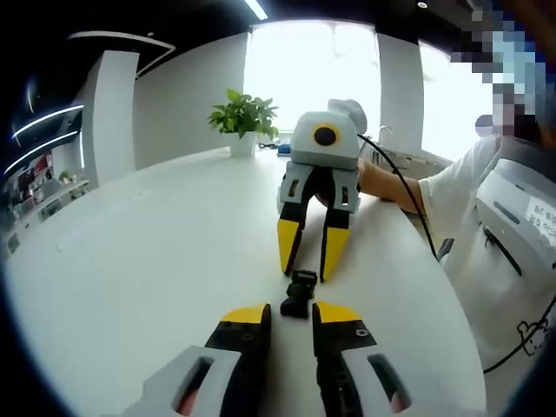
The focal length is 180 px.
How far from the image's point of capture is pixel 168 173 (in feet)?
2.005

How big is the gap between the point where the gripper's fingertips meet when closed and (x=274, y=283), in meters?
0.035

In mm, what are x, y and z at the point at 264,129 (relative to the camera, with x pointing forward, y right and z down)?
(879, -112, -462)

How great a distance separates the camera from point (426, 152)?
1880mm

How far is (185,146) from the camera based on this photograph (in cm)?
236.4

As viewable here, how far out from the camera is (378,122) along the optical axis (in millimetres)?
1894

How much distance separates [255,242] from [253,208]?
0.105 metres

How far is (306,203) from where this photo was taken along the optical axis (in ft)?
0.677

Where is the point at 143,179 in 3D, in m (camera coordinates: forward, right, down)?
(0.553, -0.559, -0.154)

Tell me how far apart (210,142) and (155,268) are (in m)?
2.787

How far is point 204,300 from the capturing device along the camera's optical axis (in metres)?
0.133

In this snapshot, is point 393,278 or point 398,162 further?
point 398,162

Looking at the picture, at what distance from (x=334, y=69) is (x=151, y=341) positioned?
8.799ft

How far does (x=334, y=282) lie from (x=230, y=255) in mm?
111

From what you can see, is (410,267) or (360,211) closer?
(410,267)

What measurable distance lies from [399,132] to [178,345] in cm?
263.9

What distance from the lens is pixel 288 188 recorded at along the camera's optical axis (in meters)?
0.205

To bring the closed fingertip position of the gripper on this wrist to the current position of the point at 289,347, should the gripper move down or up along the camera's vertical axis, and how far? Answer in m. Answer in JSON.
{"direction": "down", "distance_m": 0.036}

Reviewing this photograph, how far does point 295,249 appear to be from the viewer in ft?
0.578

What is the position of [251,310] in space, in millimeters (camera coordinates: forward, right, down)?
(95, -20, 53)

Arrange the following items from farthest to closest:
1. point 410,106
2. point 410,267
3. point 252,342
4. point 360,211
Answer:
point 410,106 → point 360,211 → point 410,267 → point 252,342

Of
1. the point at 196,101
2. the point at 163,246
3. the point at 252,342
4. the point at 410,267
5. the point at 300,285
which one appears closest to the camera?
the point at 252,342

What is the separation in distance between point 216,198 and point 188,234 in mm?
135

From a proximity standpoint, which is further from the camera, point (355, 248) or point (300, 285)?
point (355, 248)

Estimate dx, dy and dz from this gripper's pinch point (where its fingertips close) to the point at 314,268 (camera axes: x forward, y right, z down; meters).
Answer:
(0.052, 0.030, 0.000)

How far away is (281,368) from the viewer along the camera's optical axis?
0.087m

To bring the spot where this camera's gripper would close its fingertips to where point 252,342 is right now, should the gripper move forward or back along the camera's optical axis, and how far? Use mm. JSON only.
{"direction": "back", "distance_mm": 60}
